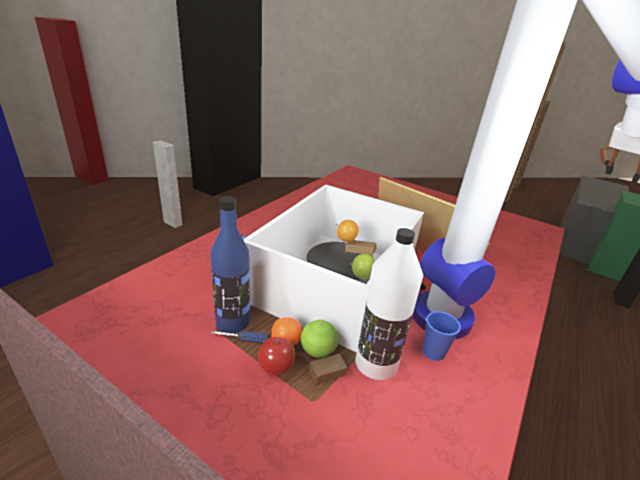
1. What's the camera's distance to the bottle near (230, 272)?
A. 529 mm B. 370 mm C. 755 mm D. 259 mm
C
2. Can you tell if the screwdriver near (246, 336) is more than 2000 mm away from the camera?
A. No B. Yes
A
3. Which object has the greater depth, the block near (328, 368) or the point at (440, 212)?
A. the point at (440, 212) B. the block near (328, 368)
A
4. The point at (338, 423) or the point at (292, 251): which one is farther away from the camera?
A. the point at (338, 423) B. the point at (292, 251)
B
